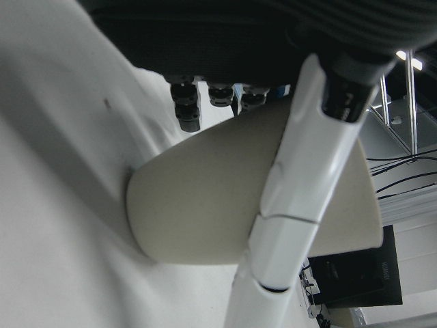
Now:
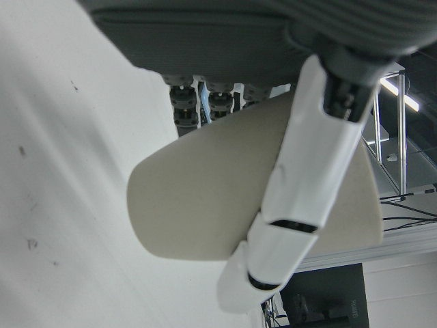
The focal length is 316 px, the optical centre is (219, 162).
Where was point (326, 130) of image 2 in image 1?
moved
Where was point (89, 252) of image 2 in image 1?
hidden
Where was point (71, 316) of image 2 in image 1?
[180, 290]
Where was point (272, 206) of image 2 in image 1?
moved
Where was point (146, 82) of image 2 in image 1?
hidden
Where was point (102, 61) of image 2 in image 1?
hidden
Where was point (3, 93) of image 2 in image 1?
[78, 33]
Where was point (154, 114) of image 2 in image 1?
hidden
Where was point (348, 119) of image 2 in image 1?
on the gripper
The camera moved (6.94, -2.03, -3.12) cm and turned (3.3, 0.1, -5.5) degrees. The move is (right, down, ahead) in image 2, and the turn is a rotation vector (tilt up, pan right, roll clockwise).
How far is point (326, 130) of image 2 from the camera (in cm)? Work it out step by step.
In image 1: it moved, so can't triangulate
Depth by eye ≈ 7.7 cm
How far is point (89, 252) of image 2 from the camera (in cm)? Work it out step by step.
In image 1: hidden, so can't triangulate
Depth by eye ≈ 24.5 cm
